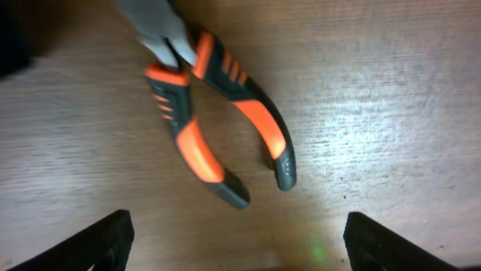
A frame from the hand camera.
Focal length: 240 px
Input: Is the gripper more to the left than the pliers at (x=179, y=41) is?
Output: no
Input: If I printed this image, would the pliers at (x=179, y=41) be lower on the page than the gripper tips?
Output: No.
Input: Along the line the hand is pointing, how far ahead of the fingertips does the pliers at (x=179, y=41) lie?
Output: 3.4 centimetres.
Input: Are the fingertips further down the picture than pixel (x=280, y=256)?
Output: No.
